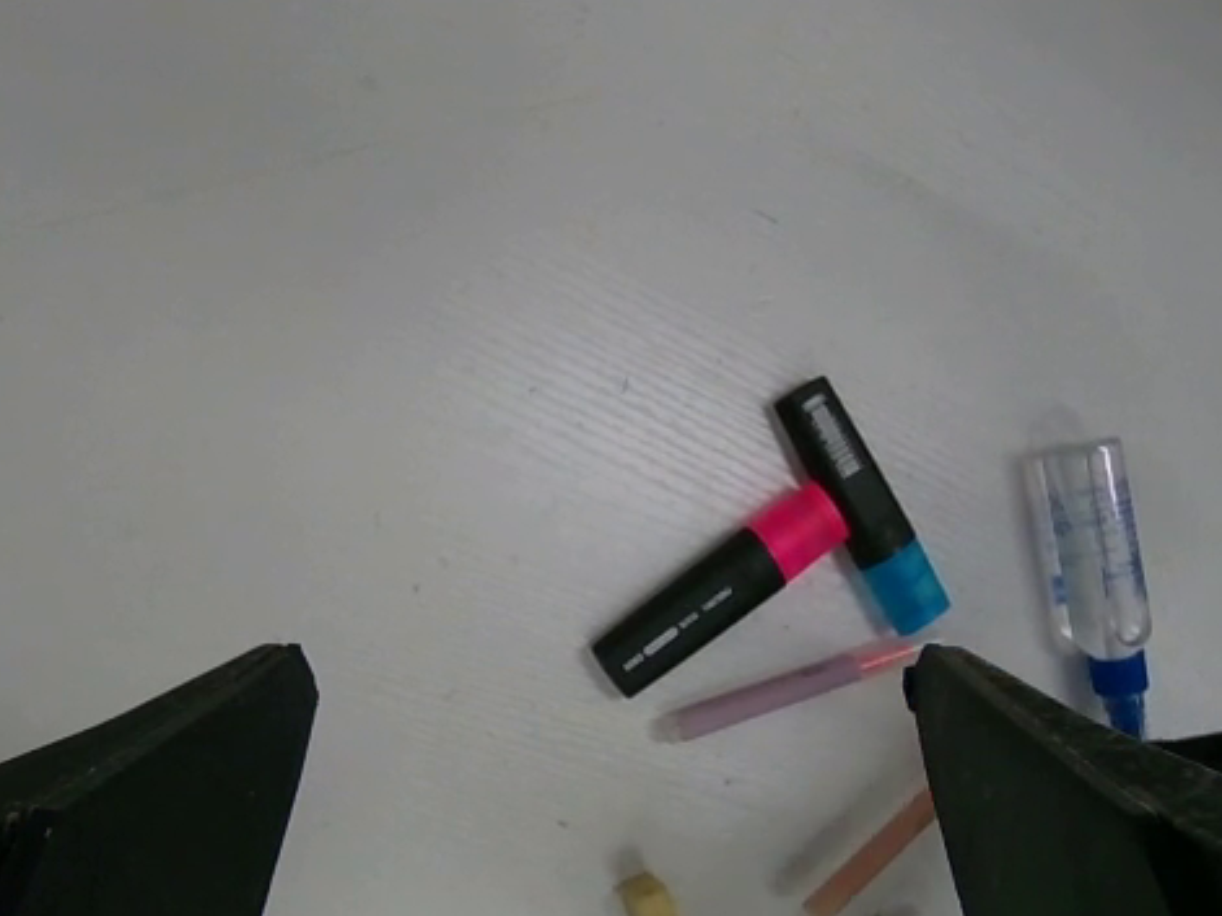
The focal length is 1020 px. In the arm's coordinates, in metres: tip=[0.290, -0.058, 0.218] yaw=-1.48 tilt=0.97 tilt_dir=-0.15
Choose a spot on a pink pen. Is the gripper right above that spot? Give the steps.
Pink pen: at (831, 673)
Going straight down, the gripper lands at: (432, 625)
Error right in the picture ≈ 0.153 m
Error up in the picture ≈ -0.021 m
Picture right, in the arm's axes = (cos(yaw), sin(yaw)) = (cos(-1.48), sin(-1.48)) = (0.091, -0.996)
Picture up, in the arm's axes = (-sin(yaw), cos(yaw)) = (0.996, 0.091)
Move = error right * picture right + error up * picture up = 0.153 * (0.091, -0.996) + (-0.021) * (0.996, 0.091) = (-0.007, -0.154) m
Target = tip + move = (0.290, -0.058) + (-0.007, -0.154) = (0.283, -0.212) m
Length of the move = sqrt((-0.007)^2 + (-0.154)^2) = 0.154 m
Lined up (within 0.02 m)? 0.154 >= 0.02, so no
